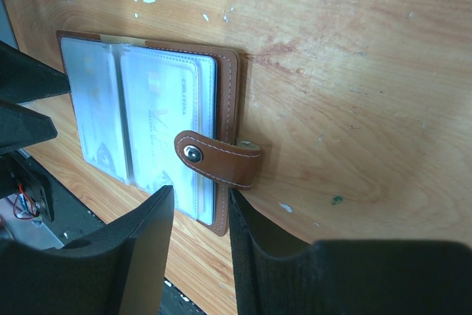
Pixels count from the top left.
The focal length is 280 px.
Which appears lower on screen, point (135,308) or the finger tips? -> point (135,308)
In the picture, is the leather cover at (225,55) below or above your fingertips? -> above
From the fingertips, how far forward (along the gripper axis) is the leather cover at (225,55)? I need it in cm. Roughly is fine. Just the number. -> 3
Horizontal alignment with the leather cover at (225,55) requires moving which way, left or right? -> right
